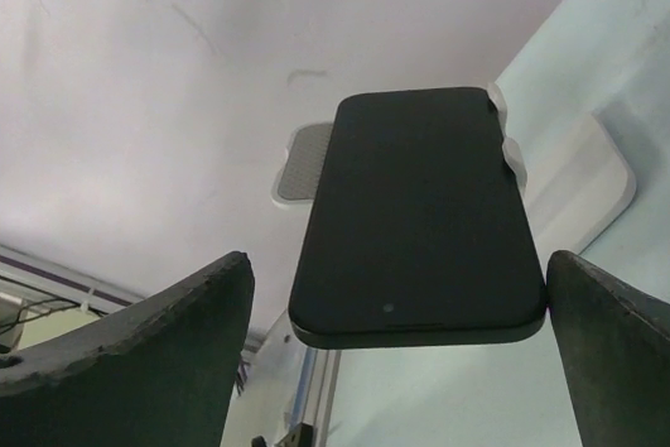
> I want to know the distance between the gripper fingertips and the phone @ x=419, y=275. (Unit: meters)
0.008 m
